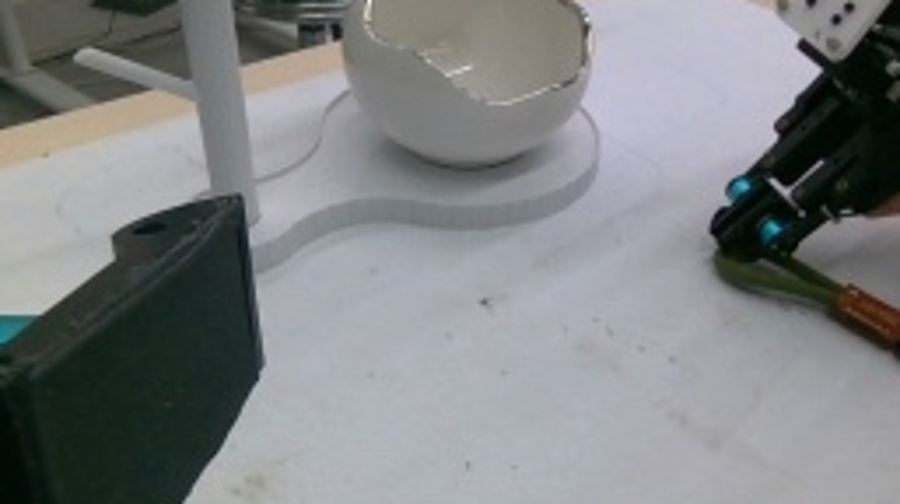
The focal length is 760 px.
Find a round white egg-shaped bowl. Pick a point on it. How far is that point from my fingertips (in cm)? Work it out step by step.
Where the fingertips would meet: at (608, 236), depth ≈ 11.4 cm
Round white egg-shaped bowl: at (467, 40), depth ≈ 45.7 cm
Forward = object depth − fingertip depth = 45.7 − 11.4 = 34.3 cm
Right of the fingertips ≈ -5.5 cm
Down from the fingertips ≈ -9.5 cm
Straight-line distance = √(forward² + right² + down²) = √(34.3² + (-5.5)² + (-9.5)²) = 36.0 cm
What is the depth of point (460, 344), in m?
0.335
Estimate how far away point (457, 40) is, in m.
0.456
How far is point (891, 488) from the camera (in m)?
0.291
